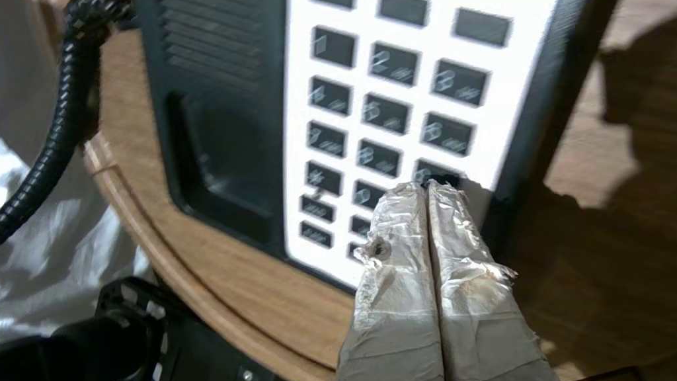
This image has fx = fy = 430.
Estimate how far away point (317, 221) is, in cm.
16.7
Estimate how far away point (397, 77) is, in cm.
12.6
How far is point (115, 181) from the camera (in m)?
0.270
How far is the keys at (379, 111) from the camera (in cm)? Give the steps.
Actual size ≈ 1.5 cm
Edge pixels: (363, 106), (406, 120)
Size in the image = √((406 - 363)² + (120 - 106)²) = 45 px
Depth = focal length · actual size / size in the image = 430 · 1.5 / 45 = 14.3 cm
